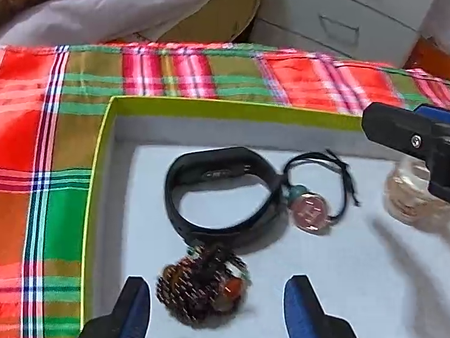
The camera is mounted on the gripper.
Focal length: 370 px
(1) Any idea how wide the round pendant @ (x=310, y=211) is? Use mm. Number only.
Solution: 20
(2) Can you tell how far the round pendant @ (x=310, y=211) is from the camera? Use mm. Number only.
Solution: 197
